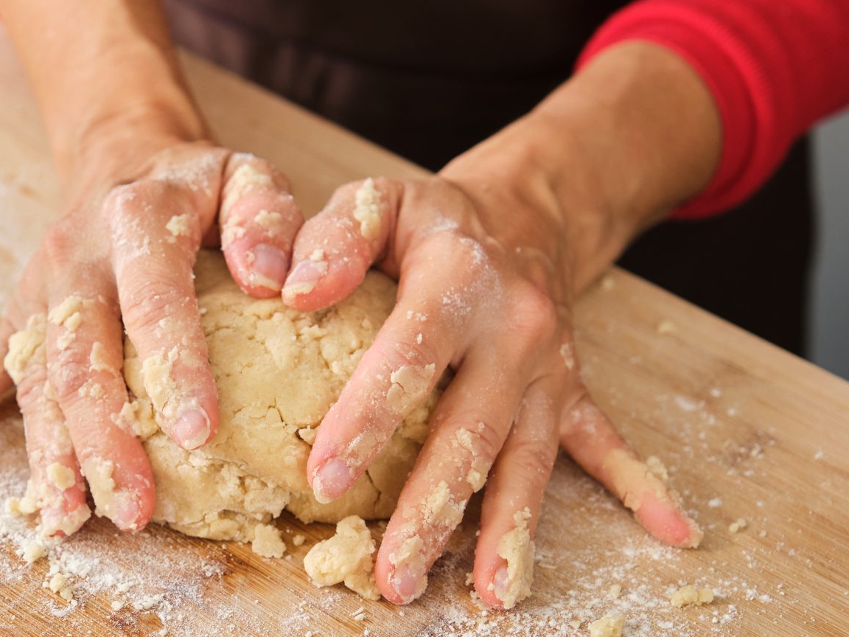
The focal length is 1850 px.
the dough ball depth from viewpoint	74.9 centimetres
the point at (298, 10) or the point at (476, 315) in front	the point at (476, 315)
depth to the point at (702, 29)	89.2 centimetres
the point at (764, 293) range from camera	106.7 centimetres
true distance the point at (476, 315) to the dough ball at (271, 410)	9.3 centimetres
